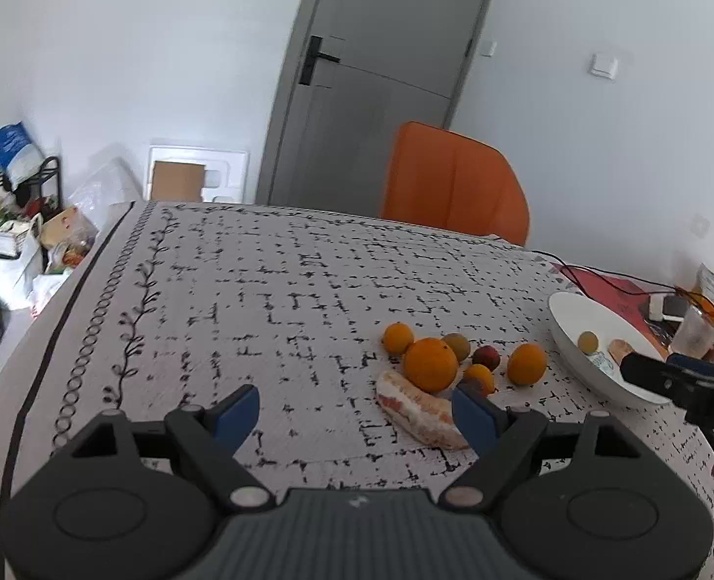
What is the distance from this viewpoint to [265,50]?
1307 mm

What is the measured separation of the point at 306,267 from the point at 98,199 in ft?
4.413

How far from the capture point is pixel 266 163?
159.9cm

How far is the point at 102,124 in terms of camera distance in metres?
1.224

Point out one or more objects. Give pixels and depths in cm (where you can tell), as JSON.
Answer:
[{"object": "brown fruit", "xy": [457, 346]}, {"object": "red fruit", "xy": [486, 356], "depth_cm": 29.7}, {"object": "peeled citrus segment", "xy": [420, 415], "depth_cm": 22.4}, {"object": "glass", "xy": [695, 332]}]

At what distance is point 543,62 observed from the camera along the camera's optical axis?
1.129 m

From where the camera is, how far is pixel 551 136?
114.7cm

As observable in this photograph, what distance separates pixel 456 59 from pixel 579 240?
3.768ft

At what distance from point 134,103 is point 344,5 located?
1024 mm

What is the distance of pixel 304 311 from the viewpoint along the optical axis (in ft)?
1.009

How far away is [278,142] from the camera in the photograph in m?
1.561

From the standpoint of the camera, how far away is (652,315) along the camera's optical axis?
0.604 metres

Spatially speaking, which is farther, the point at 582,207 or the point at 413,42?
the point at 413,42

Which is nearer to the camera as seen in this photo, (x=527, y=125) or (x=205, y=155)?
(x=527, y=125)

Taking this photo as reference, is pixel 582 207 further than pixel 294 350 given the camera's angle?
Yes

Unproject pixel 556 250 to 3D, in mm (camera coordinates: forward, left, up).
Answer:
(1152, -703, 146)

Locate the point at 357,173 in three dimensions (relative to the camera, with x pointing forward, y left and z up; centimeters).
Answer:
(176.7, -0.3, 58.3)

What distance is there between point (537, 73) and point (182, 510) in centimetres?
164.7
